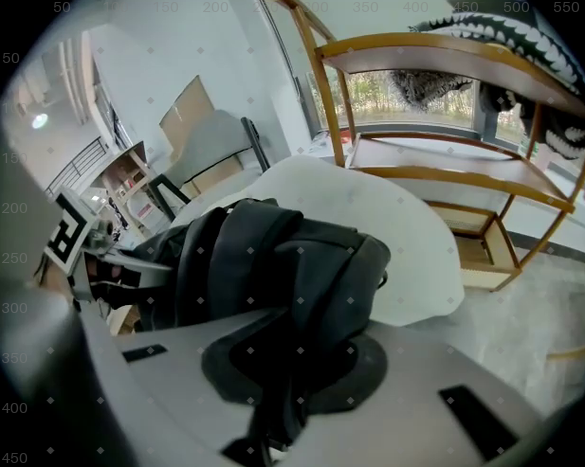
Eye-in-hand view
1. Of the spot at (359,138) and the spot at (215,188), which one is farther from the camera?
The spot at (215,188).
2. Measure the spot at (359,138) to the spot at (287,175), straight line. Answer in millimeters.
334 millimetres.
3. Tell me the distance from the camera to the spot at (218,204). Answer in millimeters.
388 millimetres.
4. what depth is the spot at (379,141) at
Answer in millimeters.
390 millimetres.
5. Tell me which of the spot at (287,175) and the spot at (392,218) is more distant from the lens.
The spot at (287,175).
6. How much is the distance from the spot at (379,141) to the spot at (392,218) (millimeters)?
377 millimetres.
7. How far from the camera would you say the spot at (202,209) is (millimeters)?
462 millimetres.
